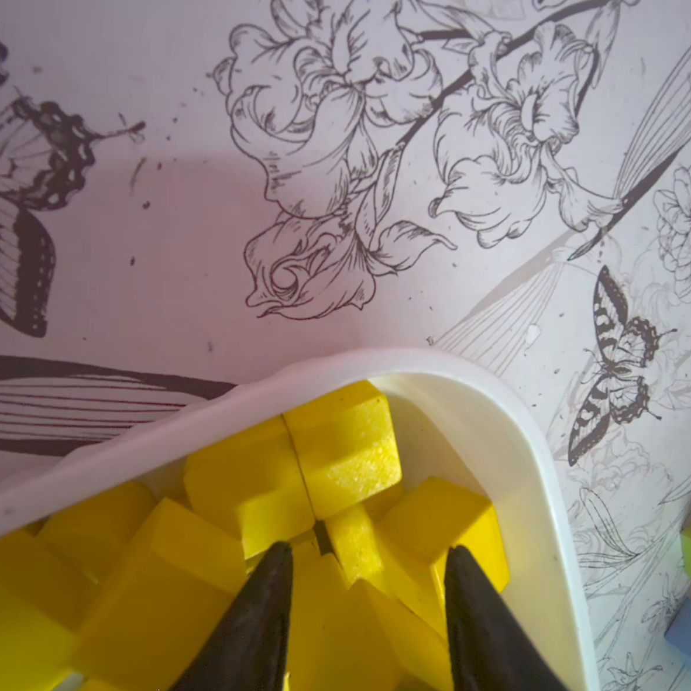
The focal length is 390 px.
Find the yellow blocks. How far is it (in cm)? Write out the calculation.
Pixel: (345, 449)
Edge pixels: (299, 465), (394, 433)
Span in pixels = sqrt((394 - 299)^2 + (465 - 433)^2) = 100 px
True span: about 2.9 cm
Distance from the camera = focal length * true span / span in pixels = 390 * 2.9 / 100 = 11.3 cm
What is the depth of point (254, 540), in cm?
11.0
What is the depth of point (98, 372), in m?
0.121
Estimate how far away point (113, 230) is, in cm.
11.9
